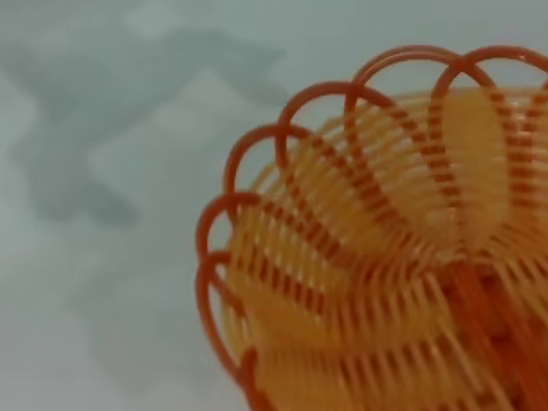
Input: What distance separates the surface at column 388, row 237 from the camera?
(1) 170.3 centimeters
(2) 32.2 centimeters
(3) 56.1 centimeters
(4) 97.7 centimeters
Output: 2
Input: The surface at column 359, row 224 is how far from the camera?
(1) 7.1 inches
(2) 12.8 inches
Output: 2
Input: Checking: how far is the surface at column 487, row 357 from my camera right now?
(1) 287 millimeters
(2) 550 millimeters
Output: 1
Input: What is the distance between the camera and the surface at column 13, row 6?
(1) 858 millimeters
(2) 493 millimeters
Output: 2
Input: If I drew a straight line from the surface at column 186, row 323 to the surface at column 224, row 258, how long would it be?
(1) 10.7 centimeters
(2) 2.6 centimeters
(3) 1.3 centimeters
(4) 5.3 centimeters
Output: 2
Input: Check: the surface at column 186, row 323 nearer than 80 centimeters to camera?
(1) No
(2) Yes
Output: 2
